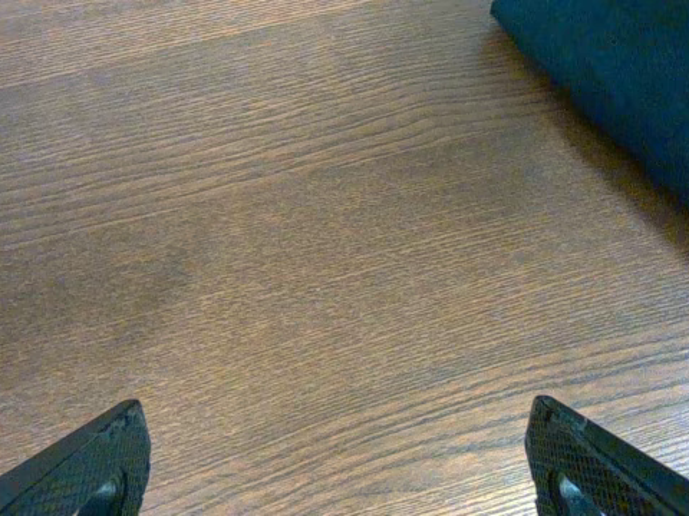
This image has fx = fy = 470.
**What vertical offset, in the gripper frame, lies between the large dark navy-blue fabric garment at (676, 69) and the gripper's approach axis? Answer in mm.**
up by 56 millimeters

**What lateral offset separates the large dark navy-blue fabric garment from the gripper's fingertips? Answer in mm.**
right by 167 millimeters

**Give the along-axis distance from the fingertip plane to the large dark navy-blue fabric garment. Answer in mm.**
176 millimeters

